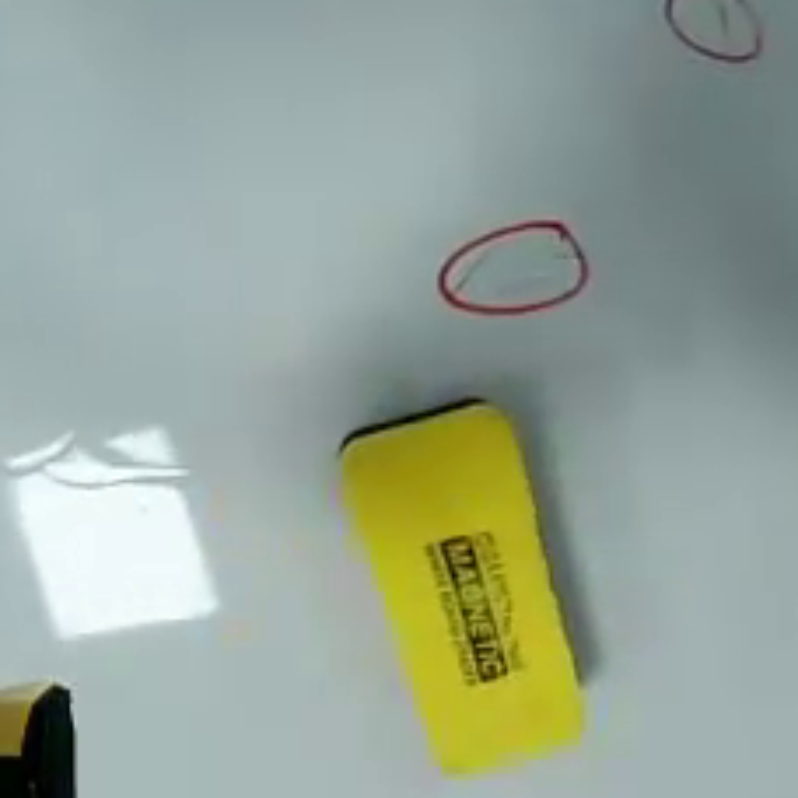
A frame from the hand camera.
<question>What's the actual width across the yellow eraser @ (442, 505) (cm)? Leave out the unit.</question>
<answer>4.7</answer>
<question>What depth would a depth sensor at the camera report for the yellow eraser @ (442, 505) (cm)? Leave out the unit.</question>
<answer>19.6</answer>
